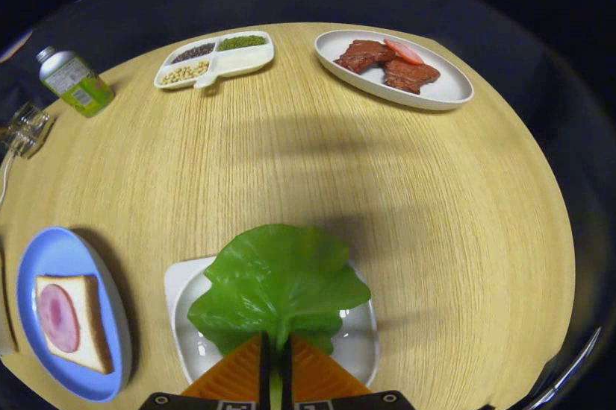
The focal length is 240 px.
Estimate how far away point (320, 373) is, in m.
0.095
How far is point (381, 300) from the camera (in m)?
0.164
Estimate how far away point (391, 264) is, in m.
0.169
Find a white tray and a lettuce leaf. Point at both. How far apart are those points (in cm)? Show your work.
White tray: pixel (232, 62), depth ≈ 23.5 cm
Lettuce leaf: pixel (256, 288), depth ≈ 15.2 cm
Difference across the image ≈ 30.4 cm
Depth difference = 23.5 − 15.2 = 8.3 cm
Straight-line distance = √(difference across the image² + depth difference²) = √(30.4² + 8.3²) = 31.5 cm
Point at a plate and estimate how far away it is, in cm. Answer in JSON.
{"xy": [448, 92], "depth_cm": 19.1}
